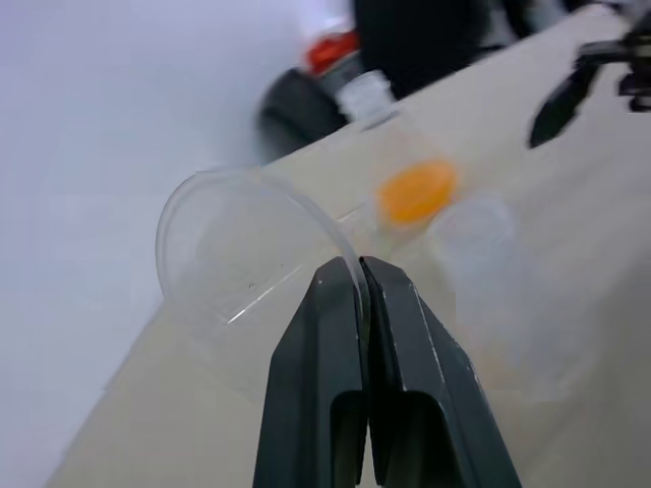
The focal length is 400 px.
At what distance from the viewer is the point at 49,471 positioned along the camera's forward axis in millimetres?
508

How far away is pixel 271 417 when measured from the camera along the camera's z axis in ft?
0.192

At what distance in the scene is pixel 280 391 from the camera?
61 mm

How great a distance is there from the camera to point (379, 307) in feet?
0.237

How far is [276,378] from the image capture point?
63mm

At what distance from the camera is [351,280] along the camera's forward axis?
0.255ft
